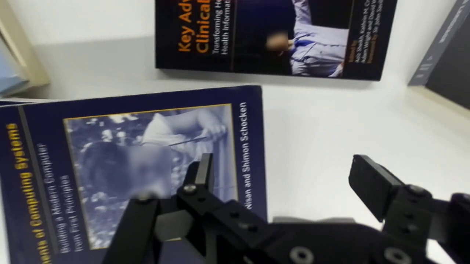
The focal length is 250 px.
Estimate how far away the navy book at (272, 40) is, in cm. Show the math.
Actual size ≈ 22.7 cm
Edge pixels: (155, 40), (389, 40)
Size in pixels = 389 - 155 = 234 px
Distance from the camera = focal length × actual size / size in pixels = 250 × 22.7 / 234 = 24.3 cm
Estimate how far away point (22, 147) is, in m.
0.209
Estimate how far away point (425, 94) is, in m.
0.275
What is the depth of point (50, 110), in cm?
20.5
